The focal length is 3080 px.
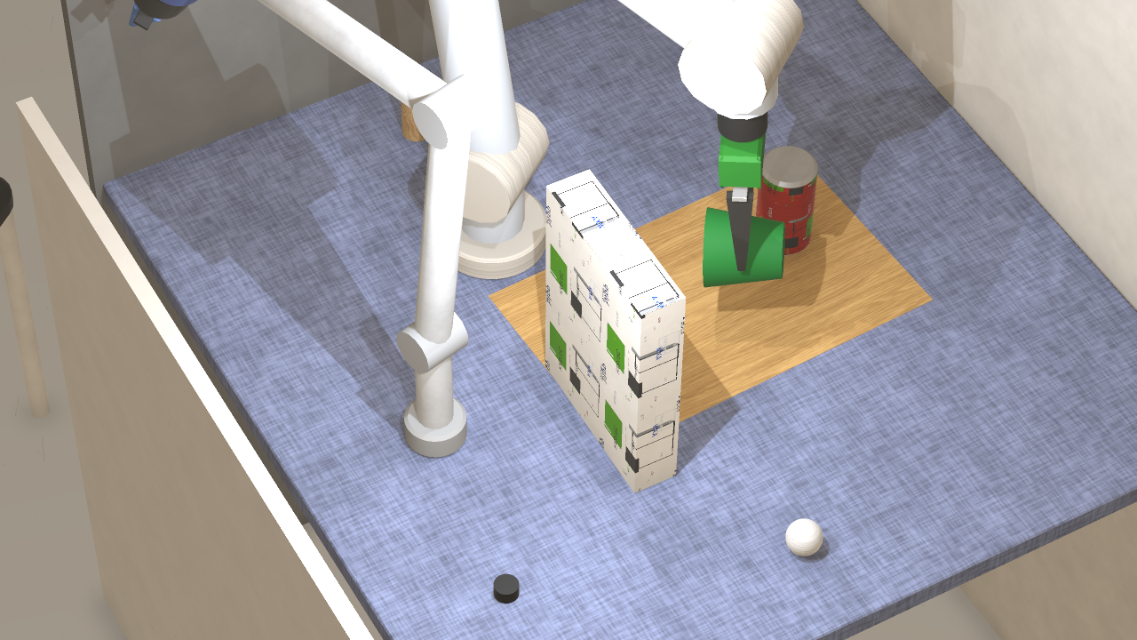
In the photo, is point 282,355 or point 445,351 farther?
point 282,355

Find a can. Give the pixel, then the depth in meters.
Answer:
(789, 194), 3.492 meters

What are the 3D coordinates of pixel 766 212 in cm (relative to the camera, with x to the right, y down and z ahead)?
(22.7, -12.3, 353.0)

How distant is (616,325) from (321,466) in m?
0.391

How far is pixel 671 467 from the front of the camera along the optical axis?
3343 mm

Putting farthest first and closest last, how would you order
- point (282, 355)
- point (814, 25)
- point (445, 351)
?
point (814, 25), point (282, 355), point (445, 351)

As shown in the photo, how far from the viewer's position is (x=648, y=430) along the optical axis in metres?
3.272

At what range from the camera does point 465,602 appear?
127.83 inches

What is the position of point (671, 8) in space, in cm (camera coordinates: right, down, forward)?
(10.6, -31.7, 314.0)

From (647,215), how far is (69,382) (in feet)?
2.569

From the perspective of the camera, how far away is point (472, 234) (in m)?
3.534

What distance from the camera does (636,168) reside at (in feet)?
12.027

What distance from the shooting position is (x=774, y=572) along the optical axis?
3276mm

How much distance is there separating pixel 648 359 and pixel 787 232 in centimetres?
42.0

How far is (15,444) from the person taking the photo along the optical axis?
4.404 metres

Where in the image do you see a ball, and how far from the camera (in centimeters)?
[804, 537], 326.2 centimeters

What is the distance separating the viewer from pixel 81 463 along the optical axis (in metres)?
3.998

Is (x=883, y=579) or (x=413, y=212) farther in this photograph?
(x=413, y=212)

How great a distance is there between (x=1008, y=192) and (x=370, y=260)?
0.759 metres
